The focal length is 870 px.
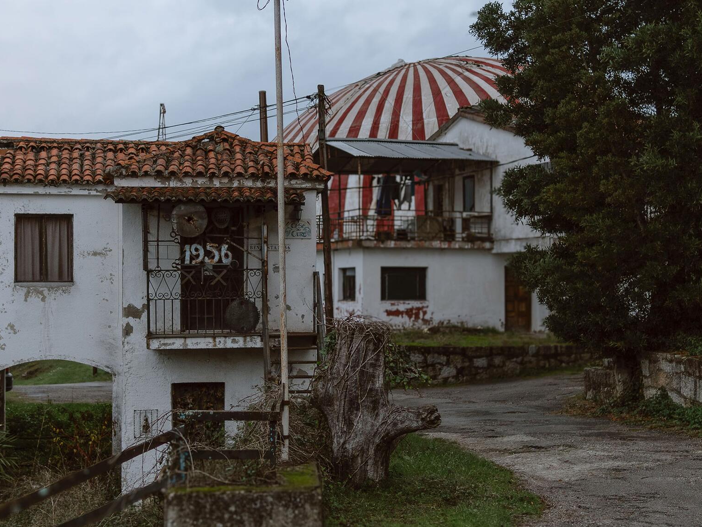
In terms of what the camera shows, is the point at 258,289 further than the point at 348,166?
No

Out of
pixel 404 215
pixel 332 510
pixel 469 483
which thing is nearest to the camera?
pixel 332 510

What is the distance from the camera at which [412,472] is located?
11338 millimetres

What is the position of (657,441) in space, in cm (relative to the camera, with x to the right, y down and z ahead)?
(484, 280, 1382)

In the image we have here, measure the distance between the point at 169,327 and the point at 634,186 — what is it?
870 cm

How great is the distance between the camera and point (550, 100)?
1769 cm

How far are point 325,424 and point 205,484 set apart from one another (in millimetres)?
3929

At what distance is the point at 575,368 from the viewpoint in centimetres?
2605

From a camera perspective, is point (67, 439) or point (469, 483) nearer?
point (469, 483)

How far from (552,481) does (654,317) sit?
22.8 feet

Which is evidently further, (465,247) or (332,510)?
(465,247)

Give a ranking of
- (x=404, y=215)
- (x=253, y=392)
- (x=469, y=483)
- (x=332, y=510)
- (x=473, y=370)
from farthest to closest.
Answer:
1. (x=404, y=215)
2. (x=473, y=370)
3. (x=253, y=392)
4. (x=469, y=483)
5. (x=332, y=510)

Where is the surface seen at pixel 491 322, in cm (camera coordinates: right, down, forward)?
(473, 200, 2943)

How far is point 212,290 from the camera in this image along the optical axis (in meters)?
15.5

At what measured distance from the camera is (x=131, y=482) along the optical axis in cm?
1448

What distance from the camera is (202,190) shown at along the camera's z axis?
48.5 feet

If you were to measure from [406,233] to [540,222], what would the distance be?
10442mm

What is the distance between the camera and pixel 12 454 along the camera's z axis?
1574cm

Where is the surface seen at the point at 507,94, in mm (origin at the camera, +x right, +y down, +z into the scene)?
(3362, -3624, 18728)

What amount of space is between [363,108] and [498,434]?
2170cm

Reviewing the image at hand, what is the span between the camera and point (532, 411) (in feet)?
60.8

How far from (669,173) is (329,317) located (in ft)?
25.1

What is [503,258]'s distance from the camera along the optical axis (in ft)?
96.9
